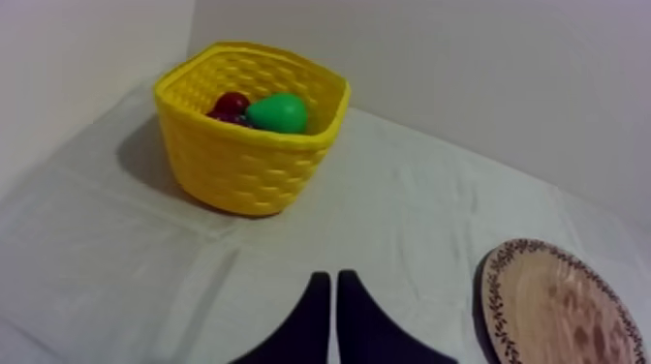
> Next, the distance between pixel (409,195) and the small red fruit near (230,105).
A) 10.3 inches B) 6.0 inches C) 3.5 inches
A
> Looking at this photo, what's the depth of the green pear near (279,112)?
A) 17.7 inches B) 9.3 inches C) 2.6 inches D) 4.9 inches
A
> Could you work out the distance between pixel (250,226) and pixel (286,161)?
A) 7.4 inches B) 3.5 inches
B
